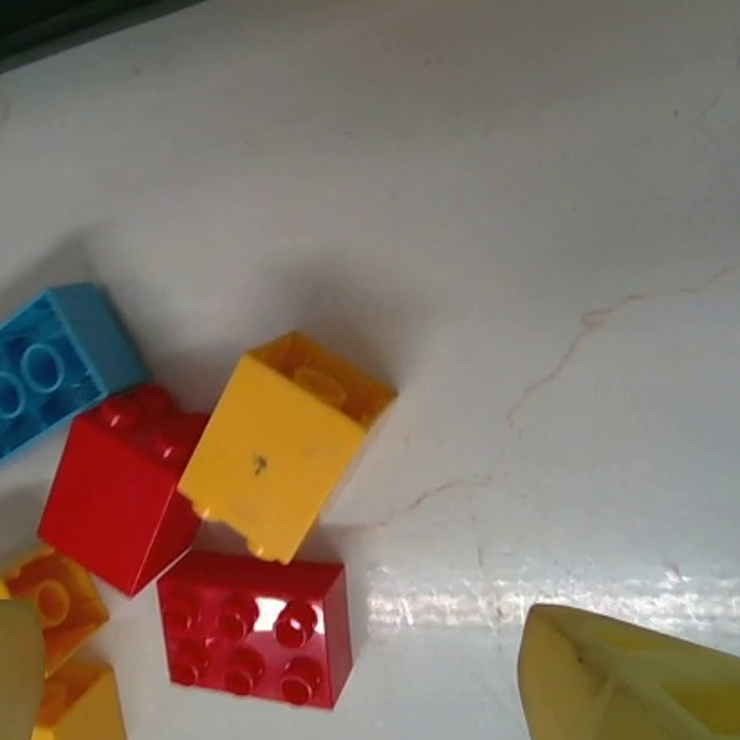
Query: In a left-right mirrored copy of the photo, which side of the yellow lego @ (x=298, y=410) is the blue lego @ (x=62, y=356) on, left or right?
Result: right
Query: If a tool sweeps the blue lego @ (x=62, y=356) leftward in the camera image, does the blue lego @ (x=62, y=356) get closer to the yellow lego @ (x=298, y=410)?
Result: no
